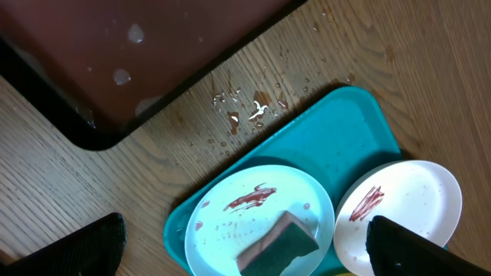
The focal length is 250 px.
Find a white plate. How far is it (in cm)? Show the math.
Location: (231, 228)
Edges: (189, 220), (333, 220)
Apparent size = 333 − 189 = 144 px
Real size ≈ 18.1 cm
Distance from the camera = focal length × real size / apparent size = 250 × 18.1 / 144 = 31.4 cm
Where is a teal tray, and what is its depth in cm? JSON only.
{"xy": [334, 142], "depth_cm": 31.2}
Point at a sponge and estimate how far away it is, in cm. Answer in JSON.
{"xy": [288, 242], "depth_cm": 30.2}
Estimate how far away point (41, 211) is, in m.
0.26
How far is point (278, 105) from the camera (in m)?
0.29
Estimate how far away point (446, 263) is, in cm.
6.1
